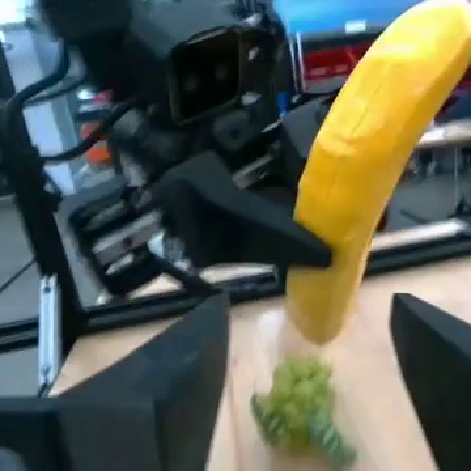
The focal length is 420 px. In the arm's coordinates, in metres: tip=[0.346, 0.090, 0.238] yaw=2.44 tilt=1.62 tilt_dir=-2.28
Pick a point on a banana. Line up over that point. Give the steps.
Banana: pixel (372, 170)
Going straight down, the gripper lands: below the picture
Error right in the picture ≈ 0.031 m
Error up in the picture ≈ 0.056 m
Picture right, in the arm's axes = (cos(yaw), sin(yaw)) = (cos(2.44), sin(2.44)) = (-0.764, 0.645)
Picture up, in the arm's axes = (-sin(yaw), cos(yaw)) = (-0.645, -0.764)
Move = error right * picture right + error up * picture up = 0.031 * (-0.764, 0.645) + 0.056 * (-0.645, -0.764) = (-0.060, -0.023) m
Target = tip + move = (0.346, 0.090) + (-0.060, -0.023) = (0.286, 0.067) m
Length of the move = sqrt((-0.060)^2 + (-0.023)^2) = 0.064 m
Lined up to begin with (within 0.02 m)? 0.064 >= 0.02, so no
